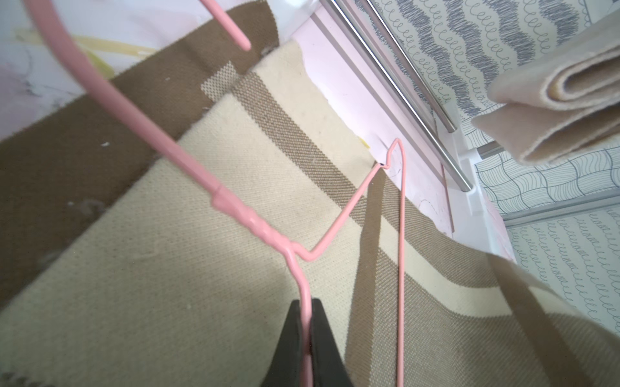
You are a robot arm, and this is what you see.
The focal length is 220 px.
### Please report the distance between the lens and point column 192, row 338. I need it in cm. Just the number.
8.0

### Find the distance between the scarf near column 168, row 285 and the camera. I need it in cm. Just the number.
8.1

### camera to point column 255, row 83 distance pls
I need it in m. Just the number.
0.138

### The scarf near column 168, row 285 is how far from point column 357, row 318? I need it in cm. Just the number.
11.2

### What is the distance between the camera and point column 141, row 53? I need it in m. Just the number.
0.113

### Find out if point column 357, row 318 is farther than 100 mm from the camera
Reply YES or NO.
YES.

